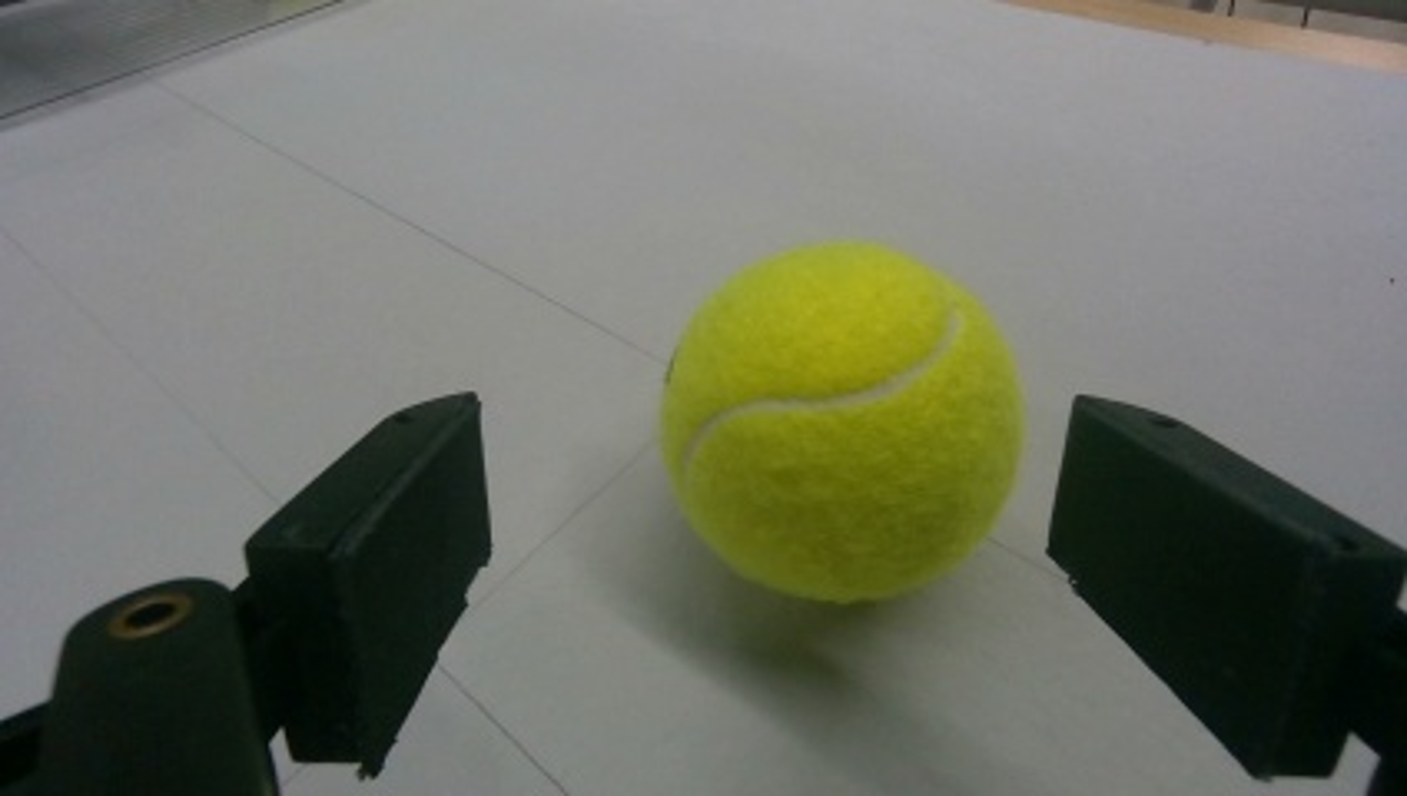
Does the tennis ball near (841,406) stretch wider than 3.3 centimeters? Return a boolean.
true
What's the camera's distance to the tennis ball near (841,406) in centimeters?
10.9 centimeters
